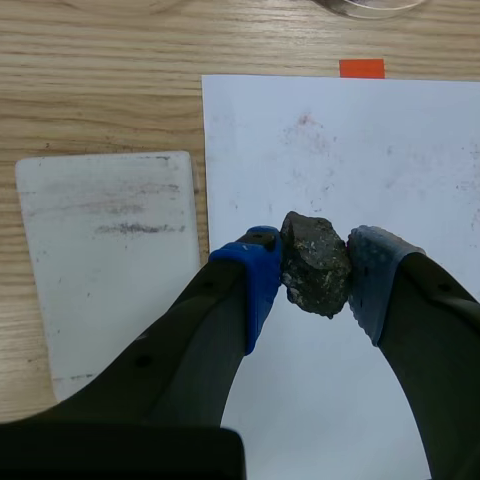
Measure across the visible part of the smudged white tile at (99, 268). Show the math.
Actual size ≈ 6.5 cm
Opposite edges: (35, 280), (198, 252)
Size in pixels = √((198 − 35)² + (280 − 252)²) = 165 px
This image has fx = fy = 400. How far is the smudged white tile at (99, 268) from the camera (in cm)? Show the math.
Depth = focal length × actual size / size in pixels = 400 × 6.5 / 165 = 15.8 cm
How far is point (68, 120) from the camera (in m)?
0.153
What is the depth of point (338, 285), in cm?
13.4
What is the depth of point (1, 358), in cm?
16.6
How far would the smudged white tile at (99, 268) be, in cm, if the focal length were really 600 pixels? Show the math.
Depth = focal length × actual size / size in pixels = 600 × 6.5 / 165 = 23.6 cm
